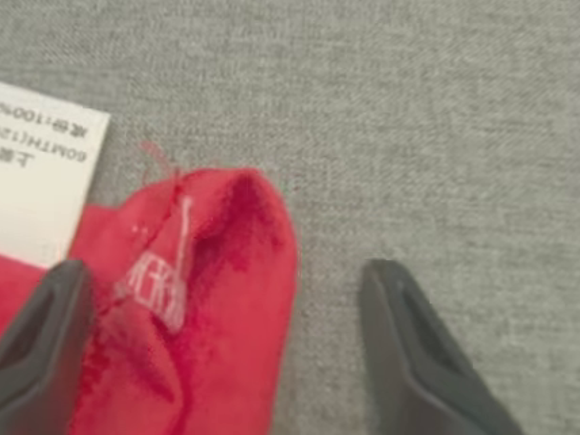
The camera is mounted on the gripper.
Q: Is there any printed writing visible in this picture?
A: Yes, there is.
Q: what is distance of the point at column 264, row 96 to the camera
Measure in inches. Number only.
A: 4.8
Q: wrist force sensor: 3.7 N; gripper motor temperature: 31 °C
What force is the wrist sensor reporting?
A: 3.7 N
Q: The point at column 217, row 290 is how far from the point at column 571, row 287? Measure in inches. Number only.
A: 2.1
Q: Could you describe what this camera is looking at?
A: A piece of bright red fabric with a whitish patch on it lies on a grey woven-looking surface, with a pale printed tag beside it at the left. Two dark gripper fingers reach in from the bottom of the view, one of them over the red fabric. The picture is fairly blurry.
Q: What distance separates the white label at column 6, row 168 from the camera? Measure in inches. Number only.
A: 4.0
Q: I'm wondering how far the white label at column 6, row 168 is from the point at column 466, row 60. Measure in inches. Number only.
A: 3.4
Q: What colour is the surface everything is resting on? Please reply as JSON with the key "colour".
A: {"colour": "grey"}
